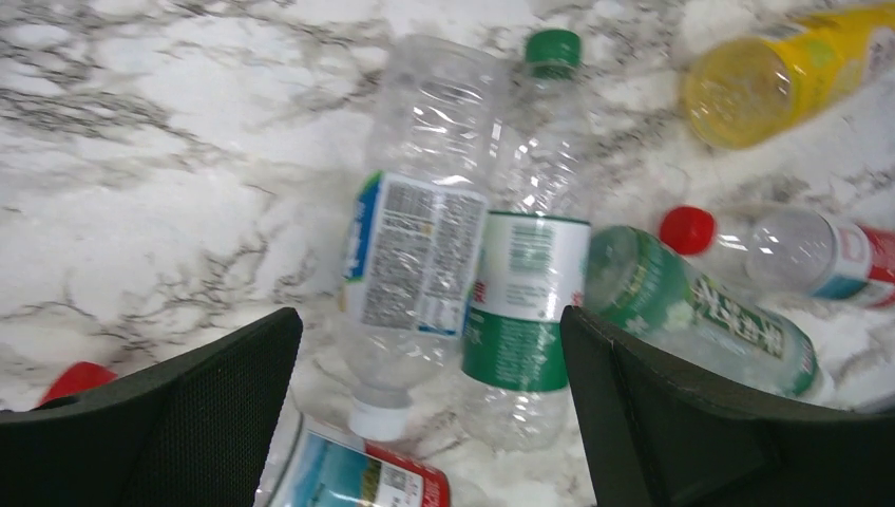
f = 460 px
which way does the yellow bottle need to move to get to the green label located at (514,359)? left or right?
Left.

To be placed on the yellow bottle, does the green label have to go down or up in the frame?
Up.

